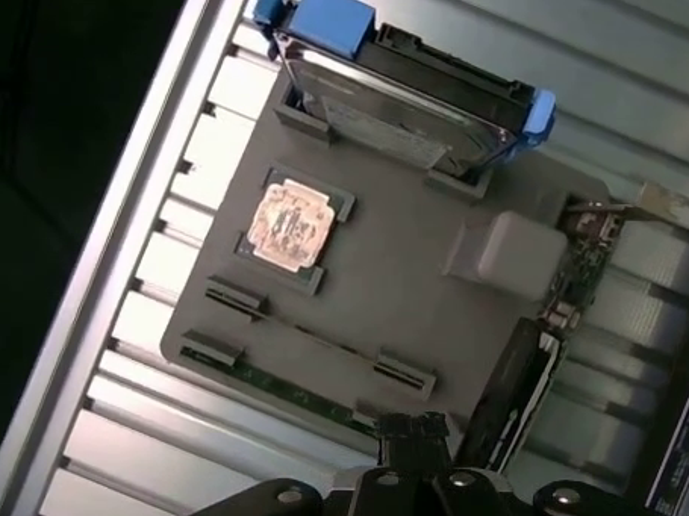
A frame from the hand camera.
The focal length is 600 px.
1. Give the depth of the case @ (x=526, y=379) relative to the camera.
0.290 m
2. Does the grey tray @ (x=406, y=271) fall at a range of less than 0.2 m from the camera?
no
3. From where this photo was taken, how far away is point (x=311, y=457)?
0.375 m
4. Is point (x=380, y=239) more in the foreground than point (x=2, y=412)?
yes
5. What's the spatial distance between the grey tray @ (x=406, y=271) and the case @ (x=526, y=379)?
0.103 m
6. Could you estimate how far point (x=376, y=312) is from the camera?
0.364 m
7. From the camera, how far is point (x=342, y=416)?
0.352 m
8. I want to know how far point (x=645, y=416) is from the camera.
0.365 m
